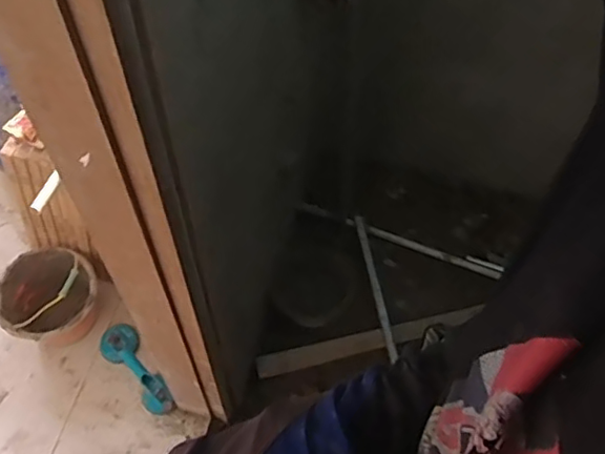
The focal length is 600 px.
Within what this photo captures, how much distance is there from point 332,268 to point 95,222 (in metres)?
1.230

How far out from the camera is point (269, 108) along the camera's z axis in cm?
193.3

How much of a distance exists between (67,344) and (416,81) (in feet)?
4.590

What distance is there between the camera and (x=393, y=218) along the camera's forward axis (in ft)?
7.387

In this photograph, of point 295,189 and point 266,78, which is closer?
point 266,78

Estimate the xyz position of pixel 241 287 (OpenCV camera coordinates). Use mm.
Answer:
(-195, 192, 1895)

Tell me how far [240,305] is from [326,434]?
1.367m

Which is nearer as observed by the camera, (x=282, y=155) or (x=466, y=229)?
(x=282, y=155)

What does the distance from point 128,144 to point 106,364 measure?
1.277 m

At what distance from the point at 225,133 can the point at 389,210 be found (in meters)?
0.712

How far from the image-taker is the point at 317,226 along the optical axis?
2.068 m

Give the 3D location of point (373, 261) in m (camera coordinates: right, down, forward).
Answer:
(0.250, 0.120, 2.111)

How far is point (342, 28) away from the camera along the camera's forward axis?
183.1 cm

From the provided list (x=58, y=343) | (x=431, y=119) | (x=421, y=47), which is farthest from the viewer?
(x=431, y=119)

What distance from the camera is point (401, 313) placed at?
79.73 inches

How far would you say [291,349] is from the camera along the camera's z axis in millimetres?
1912

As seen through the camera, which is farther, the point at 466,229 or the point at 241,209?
the point at 466,229

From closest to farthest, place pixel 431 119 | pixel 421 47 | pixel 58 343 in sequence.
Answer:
pixel 58 343
pixel 421 47
pixel 431 119

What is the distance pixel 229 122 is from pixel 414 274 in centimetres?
83.7

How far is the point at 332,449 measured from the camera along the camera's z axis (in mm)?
515

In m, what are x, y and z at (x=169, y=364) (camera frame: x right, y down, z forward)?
(-0.302, 0.311, 1.355)

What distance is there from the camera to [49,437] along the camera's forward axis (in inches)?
67.94

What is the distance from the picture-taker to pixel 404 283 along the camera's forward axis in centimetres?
209.5
